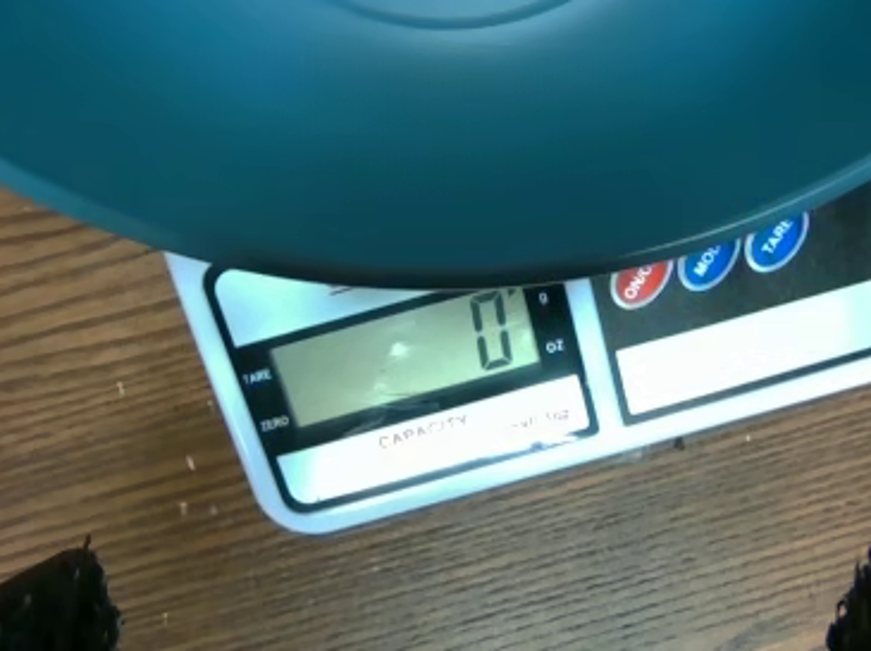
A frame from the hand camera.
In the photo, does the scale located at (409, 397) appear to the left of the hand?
yes

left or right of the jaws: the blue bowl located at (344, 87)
left

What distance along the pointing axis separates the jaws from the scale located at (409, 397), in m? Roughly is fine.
0.07

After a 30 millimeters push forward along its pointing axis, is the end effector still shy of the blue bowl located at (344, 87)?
yes

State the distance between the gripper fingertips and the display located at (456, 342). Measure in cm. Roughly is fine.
7

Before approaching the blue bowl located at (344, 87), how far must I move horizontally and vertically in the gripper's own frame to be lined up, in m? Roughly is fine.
left 0.02 and up 0.05

